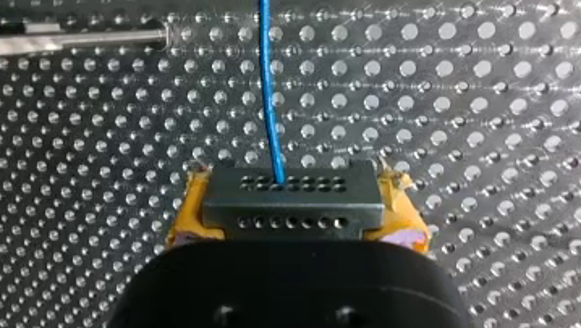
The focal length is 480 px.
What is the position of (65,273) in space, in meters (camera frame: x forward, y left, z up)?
(0.416, 0.192, -0.094)

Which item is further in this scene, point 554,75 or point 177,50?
point 177,50

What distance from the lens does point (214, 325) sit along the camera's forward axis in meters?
0.07

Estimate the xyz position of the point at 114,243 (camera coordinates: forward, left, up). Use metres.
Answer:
(0.391, 0.142, -0.064)

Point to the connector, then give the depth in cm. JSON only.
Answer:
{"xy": [287, 210], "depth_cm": 11.5}

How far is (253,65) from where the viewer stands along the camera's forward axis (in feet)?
1.02

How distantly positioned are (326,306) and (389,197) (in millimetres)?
56

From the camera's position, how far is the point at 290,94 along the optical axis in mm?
306

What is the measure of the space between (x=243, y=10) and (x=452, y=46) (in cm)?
12.6

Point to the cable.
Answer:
(267, 83)

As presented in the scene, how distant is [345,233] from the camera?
0.387ft

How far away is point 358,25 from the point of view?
28.0 cm

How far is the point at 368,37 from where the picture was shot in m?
0.28

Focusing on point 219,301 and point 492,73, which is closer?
point 219,301

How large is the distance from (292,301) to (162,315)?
0.02 m

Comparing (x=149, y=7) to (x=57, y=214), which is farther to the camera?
(x=57, y=214)

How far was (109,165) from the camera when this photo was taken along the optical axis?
36.7 cm

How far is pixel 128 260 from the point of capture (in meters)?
0.39

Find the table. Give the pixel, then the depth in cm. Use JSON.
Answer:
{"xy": [476, 123], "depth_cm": 27.6}

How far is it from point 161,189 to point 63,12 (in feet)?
0.46
